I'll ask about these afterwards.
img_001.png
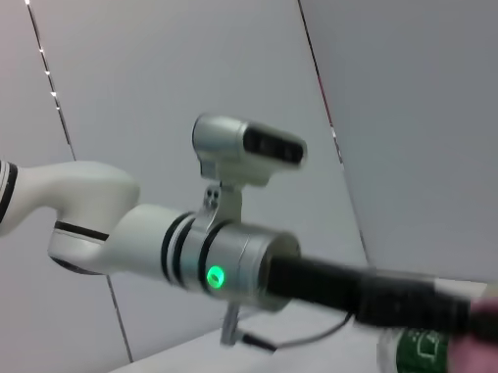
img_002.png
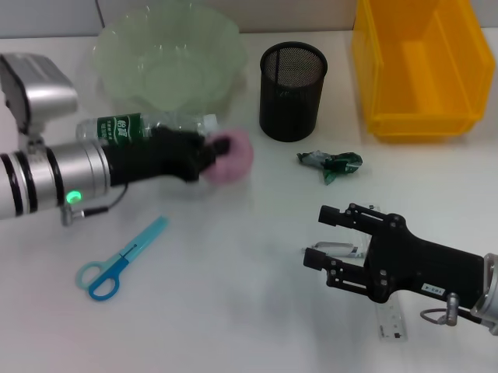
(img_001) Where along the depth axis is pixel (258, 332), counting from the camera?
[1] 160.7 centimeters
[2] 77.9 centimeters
2
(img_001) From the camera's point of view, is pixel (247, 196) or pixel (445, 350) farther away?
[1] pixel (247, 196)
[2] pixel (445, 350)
1
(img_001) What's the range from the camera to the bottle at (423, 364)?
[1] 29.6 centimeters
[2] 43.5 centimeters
2
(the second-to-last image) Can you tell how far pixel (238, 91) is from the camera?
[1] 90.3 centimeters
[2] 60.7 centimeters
1
